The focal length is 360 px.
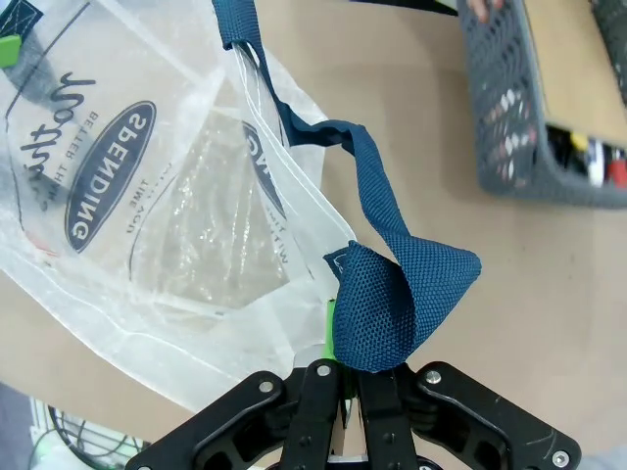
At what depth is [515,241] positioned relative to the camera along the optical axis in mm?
364

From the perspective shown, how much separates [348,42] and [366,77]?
0.057 m

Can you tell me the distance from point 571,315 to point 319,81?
0.417m

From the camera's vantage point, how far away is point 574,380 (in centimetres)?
34.1

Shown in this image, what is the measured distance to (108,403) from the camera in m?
0.357

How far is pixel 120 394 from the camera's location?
1.174 feet

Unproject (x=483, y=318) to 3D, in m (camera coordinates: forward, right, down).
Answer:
(0.355, 0.180, 0.084)

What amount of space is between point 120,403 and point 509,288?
1.575 feet

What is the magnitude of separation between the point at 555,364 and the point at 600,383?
0.303 feet

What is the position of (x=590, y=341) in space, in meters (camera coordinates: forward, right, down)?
(0.348, 0.346, 0.126)

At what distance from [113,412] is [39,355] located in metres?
0.143

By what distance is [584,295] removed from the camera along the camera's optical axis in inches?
14.04

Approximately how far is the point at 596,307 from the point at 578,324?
0.123ft

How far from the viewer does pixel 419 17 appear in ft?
1.290

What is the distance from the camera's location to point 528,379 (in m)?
0.345

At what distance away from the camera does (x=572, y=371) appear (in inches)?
13.49

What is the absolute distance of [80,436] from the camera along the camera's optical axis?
758 mm

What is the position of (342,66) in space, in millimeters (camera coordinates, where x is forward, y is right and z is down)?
(391, 28, -211)
